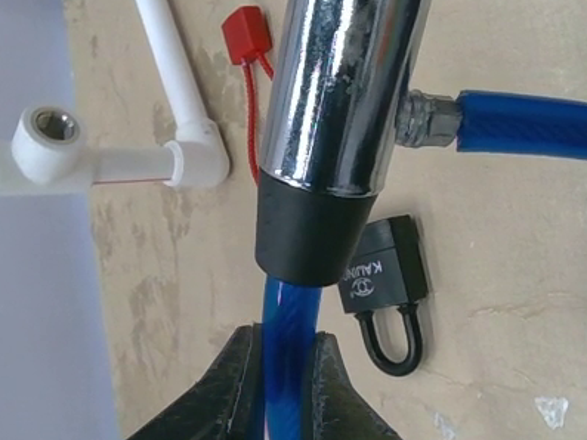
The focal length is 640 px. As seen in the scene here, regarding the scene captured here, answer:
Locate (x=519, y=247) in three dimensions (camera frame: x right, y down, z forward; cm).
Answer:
(11.2, 1.4, 30.7)

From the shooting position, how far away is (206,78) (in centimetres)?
51.7

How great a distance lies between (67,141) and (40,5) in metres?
0.456

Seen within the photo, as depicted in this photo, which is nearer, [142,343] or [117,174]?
[117,174]

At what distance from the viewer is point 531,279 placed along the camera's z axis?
303 mm

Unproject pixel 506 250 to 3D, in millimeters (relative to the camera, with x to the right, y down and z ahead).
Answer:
(107, 15, 313)

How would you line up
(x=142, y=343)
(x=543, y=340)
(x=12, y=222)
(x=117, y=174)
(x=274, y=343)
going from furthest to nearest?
(x=12, y=222) → (x=142, y=343) → (x=117, y=174) → (x=543, y=340) → (x=274, y=343)

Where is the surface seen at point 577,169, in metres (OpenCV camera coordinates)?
(0.130, -0.023, 0.284)

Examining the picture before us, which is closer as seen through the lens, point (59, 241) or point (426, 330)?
point (426, 330)

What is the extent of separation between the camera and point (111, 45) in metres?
0.652

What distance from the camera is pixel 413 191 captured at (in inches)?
14.11

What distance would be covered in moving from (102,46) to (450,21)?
438 mm

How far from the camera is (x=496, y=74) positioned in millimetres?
314

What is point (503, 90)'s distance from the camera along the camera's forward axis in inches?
12.49

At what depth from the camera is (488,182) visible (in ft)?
1.050

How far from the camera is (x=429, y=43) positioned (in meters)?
0.346

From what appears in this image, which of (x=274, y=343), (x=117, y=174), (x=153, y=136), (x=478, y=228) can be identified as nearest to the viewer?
(x=274, y=343)

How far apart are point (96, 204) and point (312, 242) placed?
0.625 meters

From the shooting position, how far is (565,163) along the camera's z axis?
0.945 ft

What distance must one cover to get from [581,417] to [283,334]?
8.67 inches

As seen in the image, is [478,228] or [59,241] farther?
[59,241]

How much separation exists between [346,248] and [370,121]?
0.085ft

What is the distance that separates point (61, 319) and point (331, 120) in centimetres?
67.6
